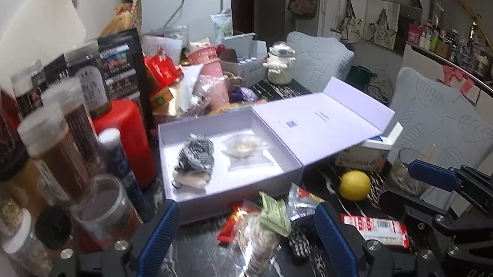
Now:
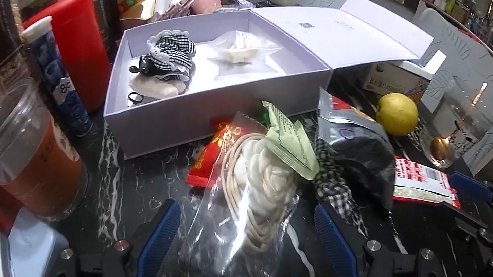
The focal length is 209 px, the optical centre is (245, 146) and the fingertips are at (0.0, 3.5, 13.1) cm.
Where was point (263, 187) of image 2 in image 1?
[259, 241]
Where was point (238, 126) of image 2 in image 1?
[245, 209]
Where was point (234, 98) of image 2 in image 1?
[241, 191]
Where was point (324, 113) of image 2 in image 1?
[291, 201]
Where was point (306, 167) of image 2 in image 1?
[284, 230]
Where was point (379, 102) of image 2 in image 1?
[341, 179]
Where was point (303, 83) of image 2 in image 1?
[285, 177]
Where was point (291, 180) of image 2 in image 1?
[275, 237]
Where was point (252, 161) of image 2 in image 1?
[252, 228]
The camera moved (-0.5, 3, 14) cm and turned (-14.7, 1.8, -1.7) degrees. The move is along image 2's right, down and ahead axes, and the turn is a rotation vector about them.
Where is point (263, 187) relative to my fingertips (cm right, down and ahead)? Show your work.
Same point in image 1: (259, 241)
Lens distortion: small
Without the rotation = (259, 241) rotated by (14.7, -1.8, 1.7) degrees = (250, 182)
Shift in x = 250 - 263 = -13 px
Pixels from centre = 250 - 245 = 5 px
Depth = (focal length × move right - pixels from centre × move ahead) / shift = (209 × (-0.5) - 5 × 14) / (-13) = (-104.5 - 70) / (-13) = -174.5 / (-13) = 13.4 cm
Right of the camera = (x - centre x) × depth / focal length = (263 - 245) × 13.4 / 209 = 1.2 cm
Down from the camera = (y - centre y) × depth / focal length = (187 - 146) × 13.4 / 209 = 2.6 cm
Offset = (right, down, depth) - fingertips = (1.2, 2.6, 13.4) - (0.0, 3.5, 13.1) = (1.2, -0.9, 0.3) cm
Between the fingers? maybe
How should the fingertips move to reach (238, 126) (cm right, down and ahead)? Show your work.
Same point in image 1: (245, 209)
Lens distortion: too large to triangulate
Estimated depth ≈ 16.8 cm
Right of the camera = (x - centre x) × depth / focal length = (238 - 245) × 16.8 / 209 = -0.6 cm
Down from the camera = (y - centre y) × depth / focal length = (126 - 146) × 16.8 / 209 = -1.6 cm
Offset = (right, down, depth) - fingertips = (-0.6, -1.6, 16.8) - (0.0, 3.5, 13.1) = (-0.6, -5.1, 3.7) cm
Between the fingers? no
